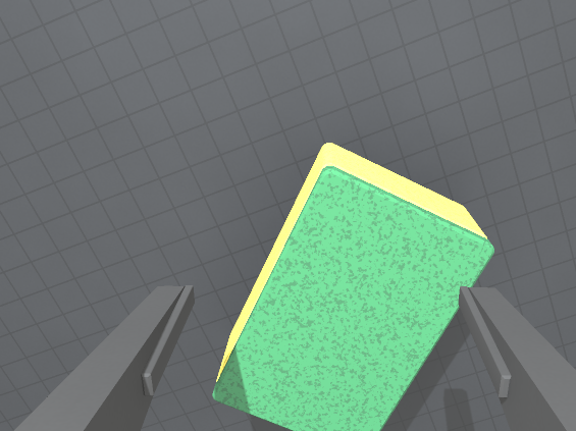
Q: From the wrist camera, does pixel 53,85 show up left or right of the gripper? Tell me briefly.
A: Confirmed: left.
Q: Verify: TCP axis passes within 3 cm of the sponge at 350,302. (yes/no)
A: Yes
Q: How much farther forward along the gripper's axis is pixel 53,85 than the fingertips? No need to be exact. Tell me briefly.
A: Something like 6 cm.
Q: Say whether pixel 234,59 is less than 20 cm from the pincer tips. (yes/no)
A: Yes
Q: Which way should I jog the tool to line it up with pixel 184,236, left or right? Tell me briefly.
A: Left, that's it.
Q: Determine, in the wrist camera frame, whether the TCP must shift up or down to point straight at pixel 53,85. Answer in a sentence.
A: Move the hand up.
